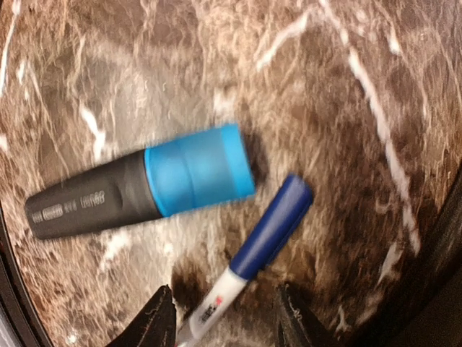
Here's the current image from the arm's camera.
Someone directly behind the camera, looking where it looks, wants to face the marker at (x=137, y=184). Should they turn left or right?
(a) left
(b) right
(a) left
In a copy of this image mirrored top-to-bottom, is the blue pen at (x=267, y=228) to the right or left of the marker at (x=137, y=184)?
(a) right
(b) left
(a) right
